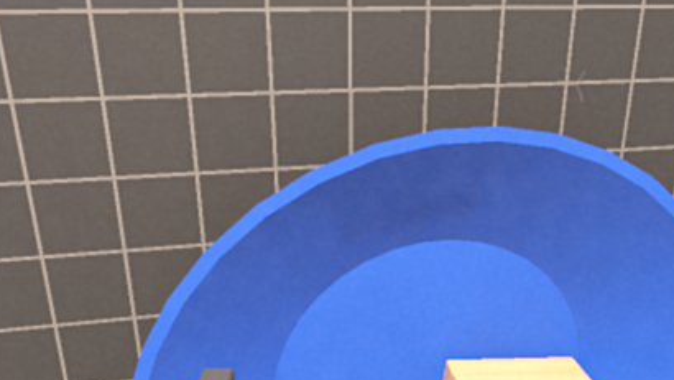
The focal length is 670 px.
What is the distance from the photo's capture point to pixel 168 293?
0.518 ft

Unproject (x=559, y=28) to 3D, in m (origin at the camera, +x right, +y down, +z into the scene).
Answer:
(0.051, -0.037, 0.151)

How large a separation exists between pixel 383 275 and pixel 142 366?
2.26 inches

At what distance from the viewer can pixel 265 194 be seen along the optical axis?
153 mm

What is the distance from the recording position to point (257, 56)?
0.470 feet

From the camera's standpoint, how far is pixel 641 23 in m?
0.15

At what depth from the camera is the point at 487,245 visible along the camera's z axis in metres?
0.16

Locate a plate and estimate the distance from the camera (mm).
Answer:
(424,291), 163 mm

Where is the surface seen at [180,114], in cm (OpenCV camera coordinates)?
(-3.3, -1.6, 14.5)

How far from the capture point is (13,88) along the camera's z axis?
138mm

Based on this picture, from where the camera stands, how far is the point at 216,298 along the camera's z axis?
0.14 meters

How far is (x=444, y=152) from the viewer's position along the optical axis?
0.438 feet
